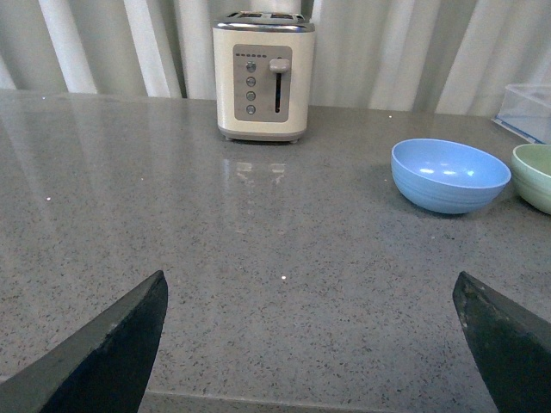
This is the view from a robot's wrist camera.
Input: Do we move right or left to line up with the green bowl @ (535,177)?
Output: Right.
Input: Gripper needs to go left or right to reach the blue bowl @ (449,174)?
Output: Right.
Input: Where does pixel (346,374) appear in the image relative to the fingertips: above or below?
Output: Below.
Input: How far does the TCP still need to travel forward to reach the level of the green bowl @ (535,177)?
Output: 29.0 centimetres.
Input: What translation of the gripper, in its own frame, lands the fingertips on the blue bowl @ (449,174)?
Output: Right by 22.8 centimetres; down by 11.8 centimetres; forward by 34.9 centimetres.
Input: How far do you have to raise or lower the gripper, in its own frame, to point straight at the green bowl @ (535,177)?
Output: Down by 9.7 centimetres.
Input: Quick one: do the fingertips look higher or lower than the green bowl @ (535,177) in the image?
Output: Lower.
